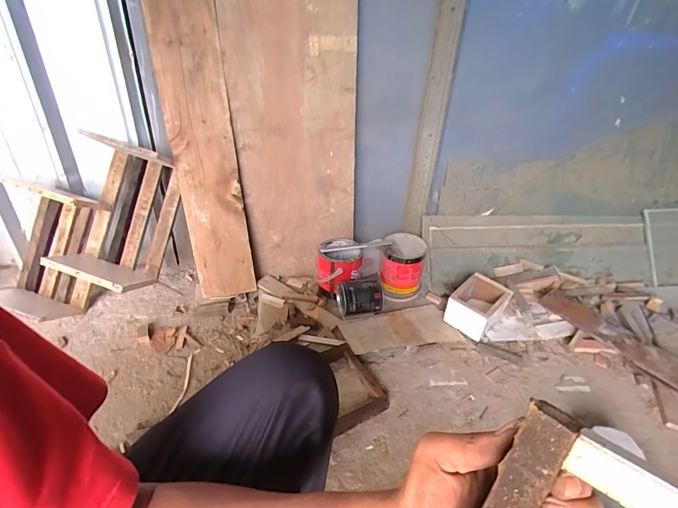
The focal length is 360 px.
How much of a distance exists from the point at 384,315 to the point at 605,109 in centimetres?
103.8

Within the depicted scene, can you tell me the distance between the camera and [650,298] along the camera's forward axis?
1.235m

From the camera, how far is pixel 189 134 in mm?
1053

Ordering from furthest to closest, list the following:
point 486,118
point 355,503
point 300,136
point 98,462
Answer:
point 486,118 → point 300,136 → point 355,503 → point 98,462

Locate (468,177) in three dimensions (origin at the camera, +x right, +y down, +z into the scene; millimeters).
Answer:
(451, -267, 1251)

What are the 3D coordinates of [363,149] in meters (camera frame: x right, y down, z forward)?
(0.084, -0.364, 1.251)

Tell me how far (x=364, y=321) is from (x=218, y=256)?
0.519 metres

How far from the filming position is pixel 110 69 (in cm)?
107.9

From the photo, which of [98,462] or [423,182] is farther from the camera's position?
[423,182]

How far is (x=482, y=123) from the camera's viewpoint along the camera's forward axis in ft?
3.953

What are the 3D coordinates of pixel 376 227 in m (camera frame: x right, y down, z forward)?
(0.140, -0.100, 1.341)

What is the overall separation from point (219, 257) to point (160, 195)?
0.314 metres

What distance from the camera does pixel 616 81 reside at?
119.6cm

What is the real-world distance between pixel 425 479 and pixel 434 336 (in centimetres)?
87.3

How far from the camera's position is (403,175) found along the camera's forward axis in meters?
1.285

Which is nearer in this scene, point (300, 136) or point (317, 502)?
point (317, 502)

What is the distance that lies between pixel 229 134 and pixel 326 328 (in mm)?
638

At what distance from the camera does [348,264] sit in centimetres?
113.9

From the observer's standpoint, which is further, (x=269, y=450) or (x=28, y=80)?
(x=28, y=80)

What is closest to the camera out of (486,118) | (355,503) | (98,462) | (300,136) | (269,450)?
(98,462)

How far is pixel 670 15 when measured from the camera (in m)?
1.087

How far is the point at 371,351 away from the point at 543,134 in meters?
0.966

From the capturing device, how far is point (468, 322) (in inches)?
41.20
